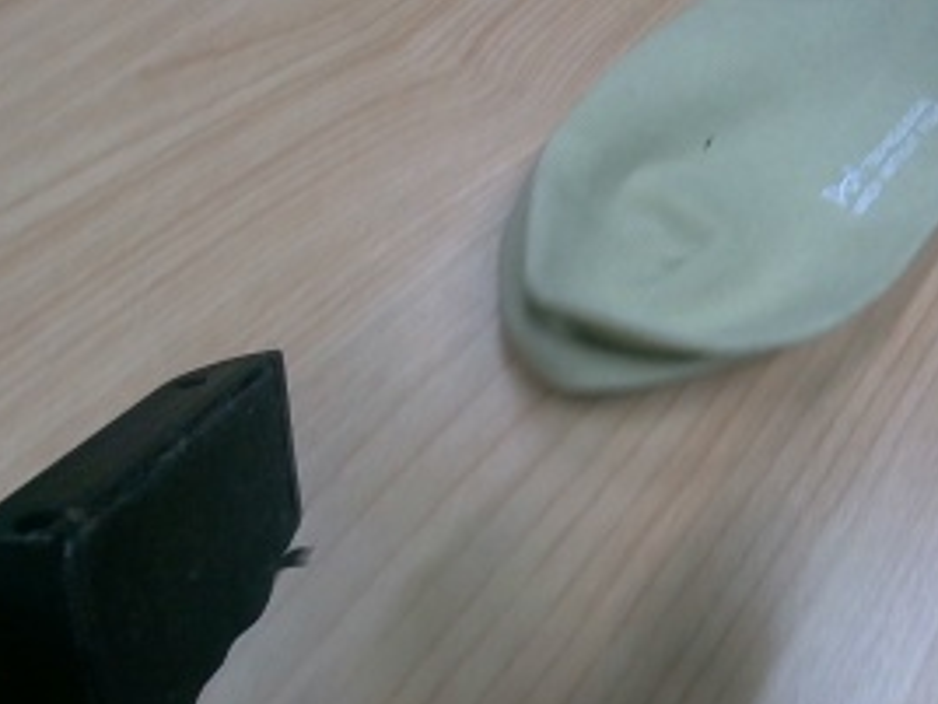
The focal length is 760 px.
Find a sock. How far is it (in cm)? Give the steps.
Location: (757, 166)
Edges: (675, 21), (911, 256)
Span in pixels = √((911 - 675)² + (256 - 21)²) = 333 px
True span ≈ 7.8 cm
Distance from the camera = focal length · true span / span in pixels = 760 · 7.8 / 333 = 17.8 cm
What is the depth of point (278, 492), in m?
0.083
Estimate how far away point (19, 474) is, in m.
0.128
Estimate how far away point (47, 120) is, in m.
0.162
